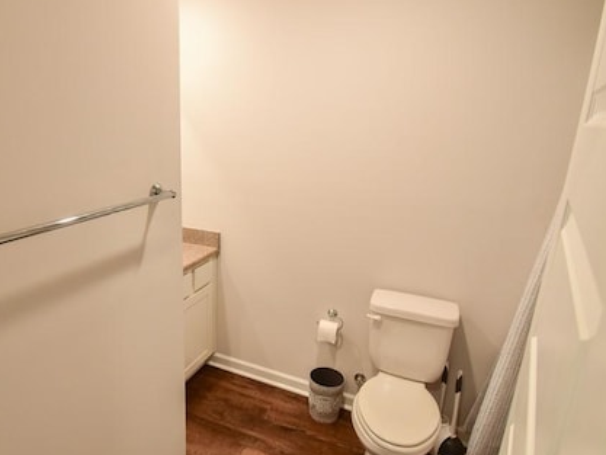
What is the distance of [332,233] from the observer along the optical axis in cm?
222

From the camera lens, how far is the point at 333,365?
94.7 inches

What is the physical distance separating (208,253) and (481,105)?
1.55 metres

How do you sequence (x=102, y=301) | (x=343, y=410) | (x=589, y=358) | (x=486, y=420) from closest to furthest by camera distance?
1. (x=589, y=358)
2. (x=102, y=301)
3. (x=486, y=420)
4. (x=343, y=410)

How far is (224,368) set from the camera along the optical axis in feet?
8.64

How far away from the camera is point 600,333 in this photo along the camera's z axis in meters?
0.37

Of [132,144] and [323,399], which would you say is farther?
[323,399]

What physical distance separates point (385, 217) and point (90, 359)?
5.08 feet

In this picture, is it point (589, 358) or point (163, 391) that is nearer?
point (589, 358)

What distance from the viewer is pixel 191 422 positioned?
2.15 meters

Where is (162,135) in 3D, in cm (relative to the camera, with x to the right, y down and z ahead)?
(-42, -27, 113)

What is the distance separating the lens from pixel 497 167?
193 centimetres

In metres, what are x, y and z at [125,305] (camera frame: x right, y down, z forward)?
(-0.50, 0.22, 1.07)

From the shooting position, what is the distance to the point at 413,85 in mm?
1956

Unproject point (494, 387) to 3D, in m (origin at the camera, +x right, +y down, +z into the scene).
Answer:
(0.82, 0.70, 1.90)

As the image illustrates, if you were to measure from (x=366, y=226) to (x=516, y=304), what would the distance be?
75 centimetres

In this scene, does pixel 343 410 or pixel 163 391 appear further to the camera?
pixel 343 410

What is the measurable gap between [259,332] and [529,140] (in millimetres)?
1708

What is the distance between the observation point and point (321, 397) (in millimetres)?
2243

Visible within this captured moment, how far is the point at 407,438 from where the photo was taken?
1693 mm

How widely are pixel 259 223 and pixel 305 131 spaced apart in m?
0.58

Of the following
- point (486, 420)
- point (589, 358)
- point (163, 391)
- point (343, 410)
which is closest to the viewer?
point (589, 358)

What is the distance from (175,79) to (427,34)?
4.09ft
